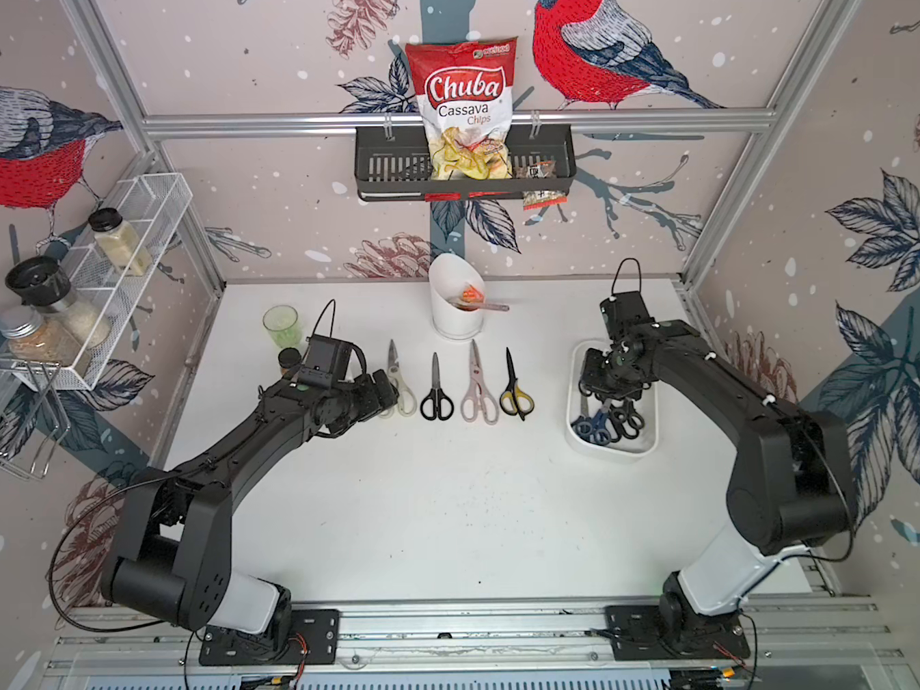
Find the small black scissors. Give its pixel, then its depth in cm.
(438, 405), 100.0 cm
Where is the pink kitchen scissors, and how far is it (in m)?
(480, 405), 1.003 m
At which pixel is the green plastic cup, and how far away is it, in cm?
(285, 318), 110.0 cm
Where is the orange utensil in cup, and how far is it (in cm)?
(471, 299), 108.6 cm
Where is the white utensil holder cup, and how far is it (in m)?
(458, 293), 1.126 m
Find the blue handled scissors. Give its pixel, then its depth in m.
(593, 429), 0.948 m
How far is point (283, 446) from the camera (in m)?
0.58
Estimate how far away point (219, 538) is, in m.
0.44
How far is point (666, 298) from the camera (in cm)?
121.2
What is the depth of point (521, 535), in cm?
84.9
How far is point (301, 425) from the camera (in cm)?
61.3
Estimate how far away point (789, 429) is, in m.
0.48
